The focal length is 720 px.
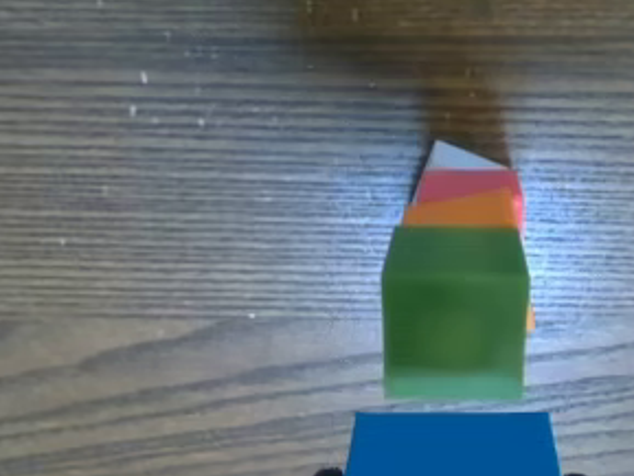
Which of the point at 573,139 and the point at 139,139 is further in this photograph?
the point at 139,139

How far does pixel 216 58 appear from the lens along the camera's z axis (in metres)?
0.23

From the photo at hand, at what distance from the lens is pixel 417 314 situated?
12.8 cm

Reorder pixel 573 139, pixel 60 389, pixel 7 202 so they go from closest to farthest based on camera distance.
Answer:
1. pixel 573 139
2. pixel 7 202
3. pixel 60 389

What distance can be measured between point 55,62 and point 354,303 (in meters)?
0.12

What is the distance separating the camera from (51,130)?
0.24m

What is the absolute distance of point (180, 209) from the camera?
0.24 meters

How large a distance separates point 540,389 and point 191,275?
12.5 cm

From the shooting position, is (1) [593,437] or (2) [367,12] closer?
(2) [367,12]

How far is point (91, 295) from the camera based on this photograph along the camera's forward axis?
0.853 feet

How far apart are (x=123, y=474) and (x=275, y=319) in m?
0.09

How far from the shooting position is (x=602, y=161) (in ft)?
0.69

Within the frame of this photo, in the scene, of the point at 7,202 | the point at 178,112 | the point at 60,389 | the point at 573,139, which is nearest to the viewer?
the point at 573,139

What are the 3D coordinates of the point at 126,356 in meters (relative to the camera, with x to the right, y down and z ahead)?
(-0.064, 0.042, 0.265)

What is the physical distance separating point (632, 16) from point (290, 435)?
18.1 centimetres

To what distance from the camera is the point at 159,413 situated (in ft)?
0.89

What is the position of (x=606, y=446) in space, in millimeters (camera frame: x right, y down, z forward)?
(104, 75, 242)

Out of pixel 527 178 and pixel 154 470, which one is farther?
pixel 154 470

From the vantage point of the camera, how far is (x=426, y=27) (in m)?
0.21

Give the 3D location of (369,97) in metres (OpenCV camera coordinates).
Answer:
(0.017, -0.042, 0.219)

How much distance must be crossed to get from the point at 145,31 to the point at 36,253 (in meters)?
0.08

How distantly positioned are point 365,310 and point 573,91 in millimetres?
97

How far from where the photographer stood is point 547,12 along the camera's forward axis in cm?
20.0
